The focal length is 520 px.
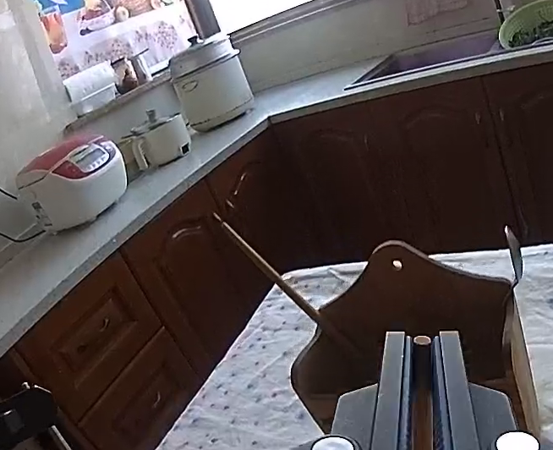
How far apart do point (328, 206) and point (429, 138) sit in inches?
17.84

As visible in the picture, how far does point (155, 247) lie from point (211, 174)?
29.2 centimetres

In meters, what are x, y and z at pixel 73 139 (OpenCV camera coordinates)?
(-0.605, -0.235, 1.430)

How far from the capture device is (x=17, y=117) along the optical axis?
1551 mm

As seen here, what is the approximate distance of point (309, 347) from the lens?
35.5 cm

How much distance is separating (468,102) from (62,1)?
1589 mm

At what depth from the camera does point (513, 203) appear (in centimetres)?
139.9

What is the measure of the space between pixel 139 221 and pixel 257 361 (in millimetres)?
748

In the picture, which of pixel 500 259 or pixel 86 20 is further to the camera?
pixel 86 20

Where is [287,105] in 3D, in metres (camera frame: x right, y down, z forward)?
(0.030, -0.397, 1.718)

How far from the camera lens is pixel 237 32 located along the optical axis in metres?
2.364

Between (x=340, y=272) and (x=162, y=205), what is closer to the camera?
(x=340, y=272)

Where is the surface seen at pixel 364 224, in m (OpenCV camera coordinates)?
(0.293, -0.001, 1.716)

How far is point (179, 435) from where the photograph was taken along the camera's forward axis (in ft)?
1.777

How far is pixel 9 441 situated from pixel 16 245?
1502 millimetres

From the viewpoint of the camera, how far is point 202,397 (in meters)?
0.585

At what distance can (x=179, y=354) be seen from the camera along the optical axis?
131.8 cm

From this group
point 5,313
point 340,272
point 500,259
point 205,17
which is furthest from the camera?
point 205,17

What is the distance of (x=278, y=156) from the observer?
5.629ft

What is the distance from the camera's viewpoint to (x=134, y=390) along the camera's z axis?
118.7 cm

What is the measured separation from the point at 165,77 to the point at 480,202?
1319 mm

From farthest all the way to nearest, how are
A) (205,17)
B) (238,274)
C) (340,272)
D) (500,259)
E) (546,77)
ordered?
(205,17) > (238,274) > (546,77) > (340,272) > (500,259)

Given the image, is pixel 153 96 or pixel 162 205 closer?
pixel 162 205
